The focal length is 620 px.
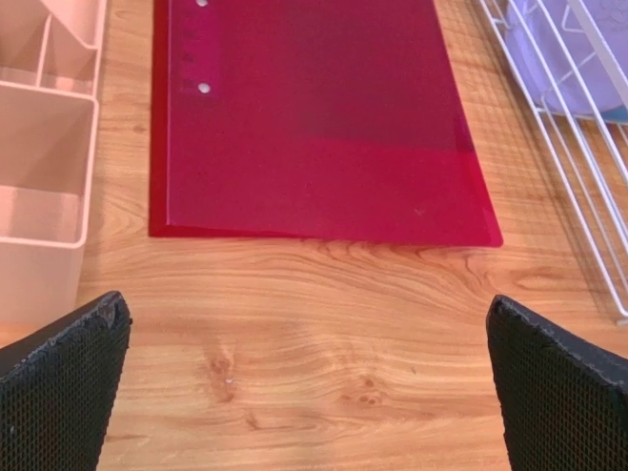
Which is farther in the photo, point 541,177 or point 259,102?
point 541,177

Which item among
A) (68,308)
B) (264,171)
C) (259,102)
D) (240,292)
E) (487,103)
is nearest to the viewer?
(68,308)

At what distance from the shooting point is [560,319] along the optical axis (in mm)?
466

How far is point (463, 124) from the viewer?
0.497 meters

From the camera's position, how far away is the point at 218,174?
15.57 inches

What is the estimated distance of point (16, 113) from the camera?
30.2 cm

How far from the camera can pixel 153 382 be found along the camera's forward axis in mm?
332

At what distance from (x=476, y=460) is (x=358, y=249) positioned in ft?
0.503

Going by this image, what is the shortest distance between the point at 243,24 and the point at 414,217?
19.8cm

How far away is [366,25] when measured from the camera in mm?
520

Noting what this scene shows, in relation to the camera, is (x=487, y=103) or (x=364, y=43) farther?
(x=487, y=103)

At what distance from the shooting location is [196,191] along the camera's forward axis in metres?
0.384

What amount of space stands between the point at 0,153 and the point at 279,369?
19.4 cm

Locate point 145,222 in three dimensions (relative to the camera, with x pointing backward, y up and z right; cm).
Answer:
(-37.7, 0.8, -10.3)

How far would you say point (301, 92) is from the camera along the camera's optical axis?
0.457 metres

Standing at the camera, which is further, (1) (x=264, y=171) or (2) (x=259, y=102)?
(2) (x=259, y=102)

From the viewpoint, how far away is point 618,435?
3.36 inches

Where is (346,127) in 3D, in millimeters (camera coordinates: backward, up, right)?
(-454, 79, 24)

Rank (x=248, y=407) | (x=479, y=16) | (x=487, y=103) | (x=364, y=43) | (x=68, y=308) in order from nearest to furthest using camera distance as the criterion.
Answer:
(x=68, y=308) → (x=248, y=407) → (x=364, y=43) → (x=487, y=103) → (x=479, y=16)

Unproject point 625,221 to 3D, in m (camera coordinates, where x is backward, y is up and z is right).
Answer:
(-0.553, 0.012, 0.279)

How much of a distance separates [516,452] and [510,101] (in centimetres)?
50.3

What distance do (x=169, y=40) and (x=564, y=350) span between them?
0.395 m

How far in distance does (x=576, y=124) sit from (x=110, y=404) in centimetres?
55.3
